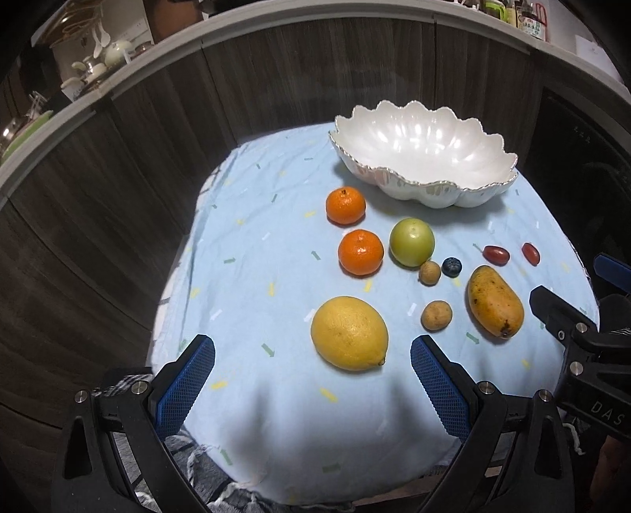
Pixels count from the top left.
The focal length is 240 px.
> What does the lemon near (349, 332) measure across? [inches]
Roughly 2.3 in.
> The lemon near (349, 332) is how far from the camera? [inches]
Somewhere near 6.3 in.
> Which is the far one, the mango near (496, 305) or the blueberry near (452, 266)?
That would be the blueberry.
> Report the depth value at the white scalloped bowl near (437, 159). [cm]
34.1 cm.
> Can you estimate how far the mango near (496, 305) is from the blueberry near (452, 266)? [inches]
Roughly 2.6 in in a straight line.
